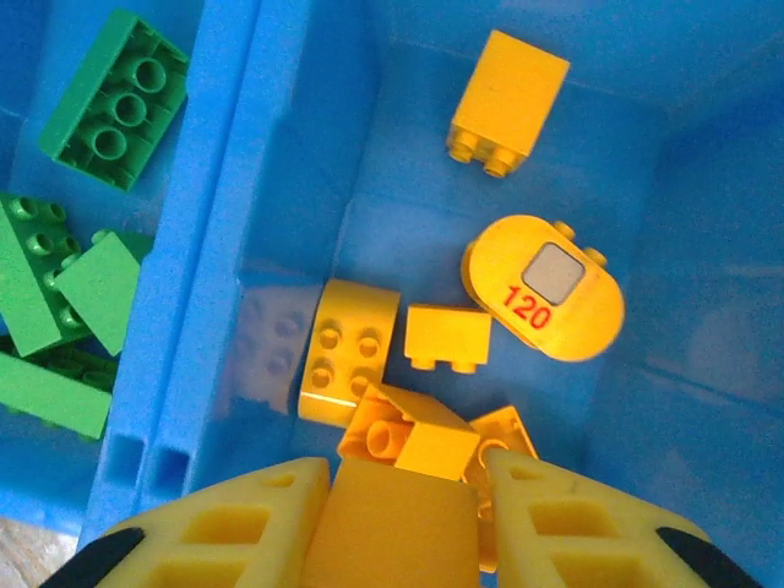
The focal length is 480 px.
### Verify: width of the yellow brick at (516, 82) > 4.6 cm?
no

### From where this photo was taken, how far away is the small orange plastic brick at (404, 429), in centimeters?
17.8

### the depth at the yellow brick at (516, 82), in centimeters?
17.6

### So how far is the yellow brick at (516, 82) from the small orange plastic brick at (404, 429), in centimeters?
13.5

